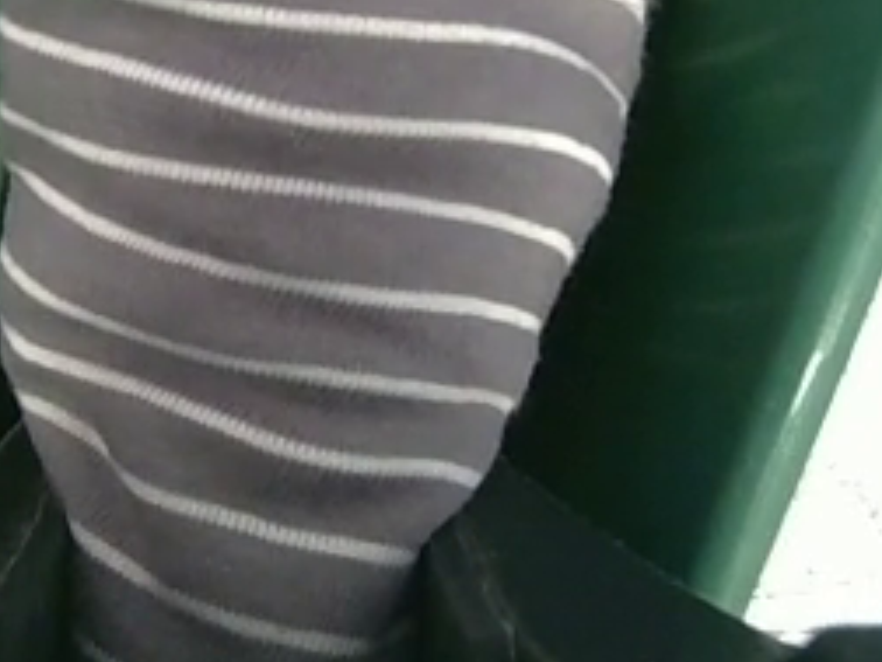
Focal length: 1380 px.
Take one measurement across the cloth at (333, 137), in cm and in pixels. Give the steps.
True size ≈ 4.6 cm
Edges: (0, 16), (588, 230)
Size in pixels = √((588 − 0)² + (230 − 16)²) = 626 px
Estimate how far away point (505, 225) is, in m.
0.10
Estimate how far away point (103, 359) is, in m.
0.10
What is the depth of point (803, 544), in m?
0.22
